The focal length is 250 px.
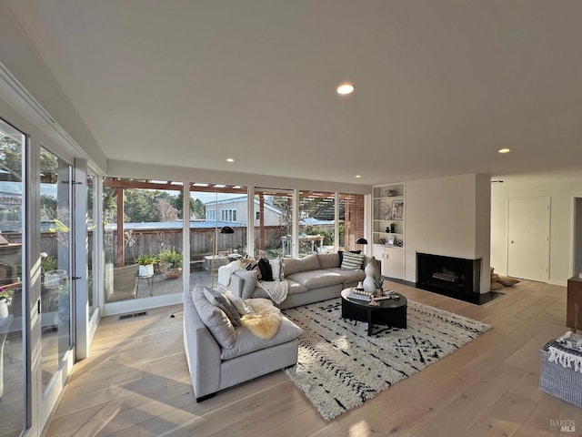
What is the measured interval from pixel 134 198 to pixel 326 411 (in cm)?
436

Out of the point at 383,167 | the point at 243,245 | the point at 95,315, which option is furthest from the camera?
the point at 243,245

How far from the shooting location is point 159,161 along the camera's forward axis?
4281 millimetres

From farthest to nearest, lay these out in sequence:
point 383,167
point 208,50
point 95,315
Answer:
point 383,167 > point 95,315 > point 208,50

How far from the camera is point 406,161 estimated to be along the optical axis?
4.04 metres

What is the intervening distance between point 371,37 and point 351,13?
0.21 meters

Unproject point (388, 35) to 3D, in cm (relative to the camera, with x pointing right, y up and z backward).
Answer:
(48, 90, -123)

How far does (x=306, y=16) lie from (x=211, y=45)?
0.53 meters

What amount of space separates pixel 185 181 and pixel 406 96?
4088 millimetres

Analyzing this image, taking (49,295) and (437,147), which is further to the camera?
(437,147)

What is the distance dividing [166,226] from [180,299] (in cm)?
143

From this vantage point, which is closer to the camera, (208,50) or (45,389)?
(208,50)

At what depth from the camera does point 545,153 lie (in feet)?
11.1

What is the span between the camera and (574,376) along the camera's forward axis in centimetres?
214

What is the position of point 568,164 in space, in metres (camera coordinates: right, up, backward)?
(4.47, 0.87, -4.03)

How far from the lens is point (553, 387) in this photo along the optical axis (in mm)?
2248

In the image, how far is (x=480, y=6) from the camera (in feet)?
3.48

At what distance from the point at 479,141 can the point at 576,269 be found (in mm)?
5417

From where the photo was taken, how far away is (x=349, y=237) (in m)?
7.13

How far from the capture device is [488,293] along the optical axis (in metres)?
5.17

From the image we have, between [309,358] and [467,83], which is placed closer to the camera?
[467,83]

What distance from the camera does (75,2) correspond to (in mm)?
1053

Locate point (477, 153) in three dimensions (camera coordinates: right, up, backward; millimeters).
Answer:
(2578, 897, -3453)
